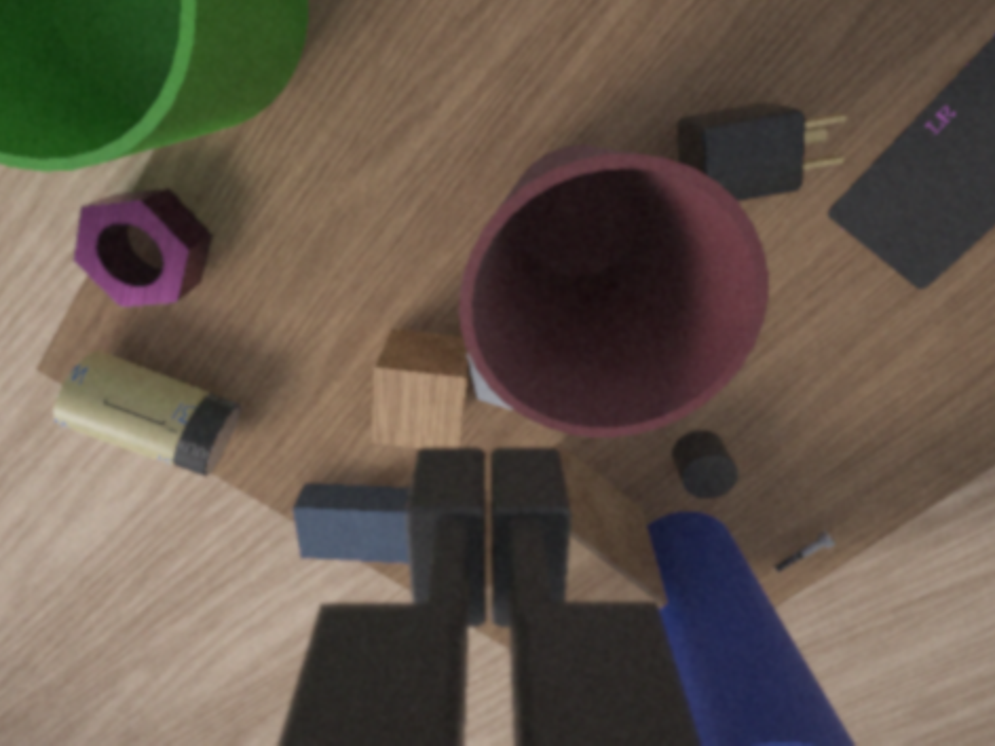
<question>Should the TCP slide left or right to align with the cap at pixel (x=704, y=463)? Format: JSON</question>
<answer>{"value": "right"}</answer>
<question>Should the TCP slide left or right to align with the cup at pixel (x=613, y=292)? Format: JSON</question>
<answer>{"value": "right"}</answer>
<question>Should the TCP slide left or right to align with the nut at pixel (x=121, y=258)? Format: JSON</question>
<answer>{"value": "left"}</answer>
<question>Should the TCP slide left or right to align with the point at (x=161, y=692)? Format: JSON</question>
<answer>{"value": "left"}</answer>
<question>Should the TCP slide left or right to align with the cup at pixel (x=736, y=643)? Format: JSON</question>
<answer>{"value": "right"}</answer>
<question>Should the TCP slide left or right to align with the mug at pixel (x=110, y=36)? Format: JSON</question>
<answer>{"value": "left"}</answer>
